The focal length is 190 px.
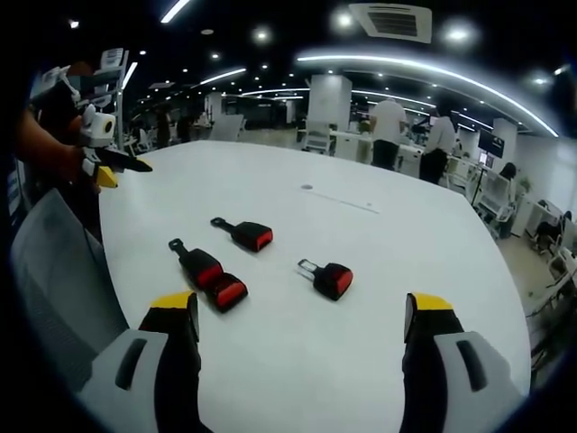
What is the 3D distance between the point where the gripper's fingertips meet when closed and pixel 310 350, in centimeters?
12.5

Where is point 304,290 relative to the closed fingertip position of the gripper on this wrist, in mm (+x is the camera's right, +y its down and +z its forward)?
(11, 57, 157)

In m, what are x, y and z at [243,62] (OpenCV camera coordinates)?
(-1.513, -4.540, 4.243)

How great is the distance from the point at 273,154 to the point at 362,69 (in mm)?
5114

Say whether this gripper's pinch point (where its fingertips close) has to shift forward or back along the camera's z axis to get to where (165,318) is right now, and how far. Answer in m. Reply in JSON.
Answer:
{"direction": "back", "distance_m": 0.058}

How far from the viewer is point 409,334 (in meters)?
0.069

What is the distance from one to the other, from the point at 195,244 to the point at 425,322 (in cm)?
39.8

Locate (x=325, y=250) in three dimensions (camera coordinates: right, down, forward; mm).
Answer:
(61, 72, 375)

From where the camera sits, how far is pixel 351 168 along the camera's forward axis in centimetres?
105.8

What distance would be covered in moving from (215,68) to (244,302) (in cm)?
661.8

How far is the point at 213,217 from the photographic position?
1.502ft

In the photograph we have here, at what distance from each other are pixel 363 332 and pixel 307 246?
0.207 m

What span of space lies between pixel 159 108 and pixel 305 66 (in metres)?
4.840

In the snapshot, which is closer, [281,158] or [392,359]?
[392,359]

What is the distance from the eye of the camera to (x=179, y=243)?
346mm

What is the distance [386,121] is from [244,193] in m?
2.348

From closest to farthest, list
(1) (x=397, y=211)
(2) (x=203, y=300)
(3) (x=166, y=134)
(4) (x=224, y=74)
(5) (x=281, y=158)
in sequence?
(2) (x=203, y=300) → (1) (x=397, y=211) → (5) (x=281, y=158) → (3) (x=166, y=134) → (4) (x=224, y=74)

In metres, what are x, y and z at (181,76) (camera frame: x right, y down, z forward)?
(-3.612, -4.423, 4.103)

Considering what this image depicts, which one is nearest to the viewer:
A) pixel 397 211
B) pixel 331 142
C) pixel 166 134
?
pixel 397 211

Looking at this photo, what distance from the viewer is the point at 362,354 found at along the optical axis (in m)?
0.181

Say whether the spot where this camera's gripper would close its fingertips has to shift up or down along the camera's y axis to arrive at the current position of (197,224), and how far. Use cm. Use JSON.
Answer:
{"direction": "up", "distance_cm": 3.8}

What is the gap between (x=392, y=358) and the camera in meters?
0.169

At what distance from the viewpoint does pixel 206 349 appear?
173 millimetres

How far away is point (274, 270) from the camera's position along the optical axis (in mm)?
317

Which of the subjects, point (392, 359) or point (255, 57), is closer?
point (392, 359)

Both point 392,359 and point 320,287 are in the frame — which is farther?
point 320,287

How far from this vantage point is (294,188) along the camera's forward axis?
26.66 inches
